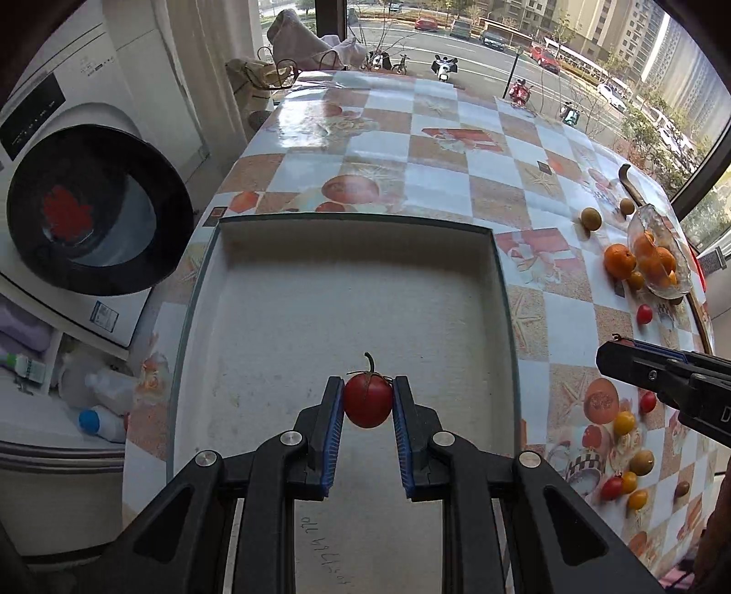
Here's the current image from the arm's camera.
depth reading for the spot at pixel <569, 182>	27.5 centimetres.
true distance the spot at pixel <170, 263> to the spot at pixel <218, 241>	47.9 centimetres.
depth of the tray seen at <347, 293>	20.2 centimetres.
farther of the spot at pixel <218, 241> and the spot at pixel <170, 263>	The spot at pixel <170, 263>.
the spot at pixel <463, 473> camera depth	6.3 centimetres.
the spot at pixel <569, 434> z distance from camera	16.6 centimetres.
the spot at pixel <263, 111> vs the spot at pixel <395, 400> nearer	The spot at pixel <395, 400>.
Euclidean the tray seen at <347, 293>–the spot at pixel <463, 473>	15.5 centimetres.
